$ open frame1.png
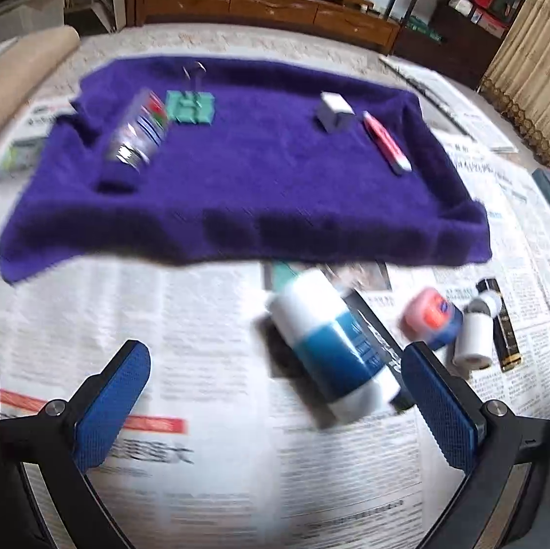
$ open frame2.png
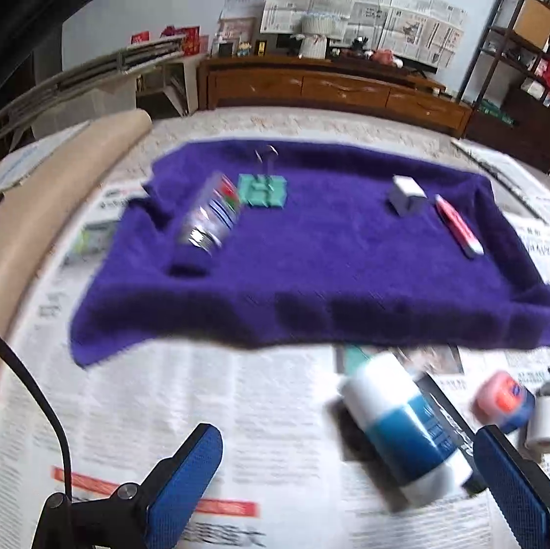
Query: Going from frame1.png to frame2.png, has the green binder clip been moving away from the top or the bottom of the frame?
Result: the top
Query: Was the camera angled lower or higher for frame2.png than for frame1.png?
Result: higher
